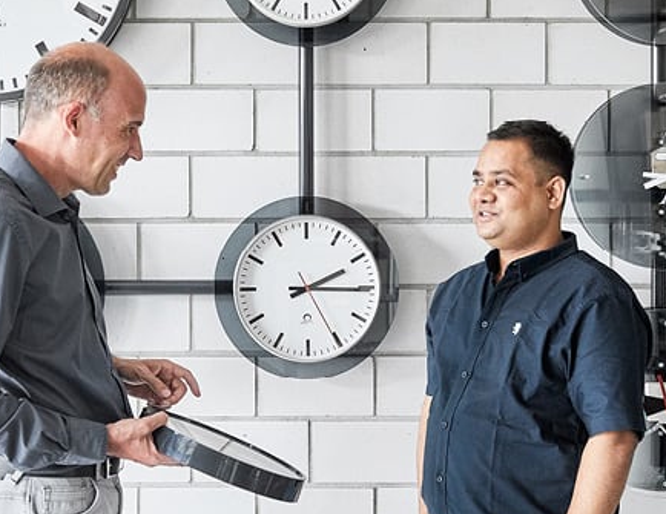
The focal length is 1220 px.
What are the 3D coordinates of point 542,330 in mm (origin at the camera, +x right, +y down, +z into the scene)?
(318, 113, 1870)

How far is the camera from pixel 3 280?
5.57ft

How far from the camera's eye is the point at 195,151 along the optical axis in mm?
2471

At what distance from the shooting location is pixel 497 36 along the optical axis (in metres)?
2.50

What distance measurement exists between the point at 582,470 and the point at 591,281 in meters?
0.29

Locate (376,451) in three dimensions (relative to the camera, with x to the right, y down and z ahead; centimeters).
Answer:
(9, 40, 249)

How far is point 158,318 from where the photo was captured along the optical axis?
2.46m

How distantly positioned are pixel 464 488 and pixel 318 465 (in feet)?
2.05

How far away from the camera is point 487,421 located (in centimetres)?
189

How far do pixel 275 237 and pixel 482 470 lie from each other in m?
0.73

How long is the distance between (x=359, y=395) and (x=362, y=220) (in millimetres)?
356

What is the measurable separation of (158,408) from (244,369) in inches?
17.0

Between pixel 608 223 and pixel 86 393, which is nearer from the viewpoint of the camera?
pixel 86 393

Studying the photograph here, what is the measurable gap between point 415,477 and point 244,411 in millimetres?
373

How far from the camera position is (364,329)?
2408 millimetres

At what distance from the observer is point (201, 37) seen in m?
2.48

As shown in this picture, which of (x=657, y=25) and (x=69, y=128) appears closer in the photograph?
(x=69, y=128)

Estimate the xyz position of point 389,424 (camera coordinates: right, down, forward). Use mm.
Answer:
(115, 342, 2488)

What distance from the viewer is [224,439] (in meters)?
1.90

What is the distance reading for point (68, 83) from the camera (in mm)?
1869

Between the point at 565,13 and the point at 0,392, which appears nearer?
the point at 0,392
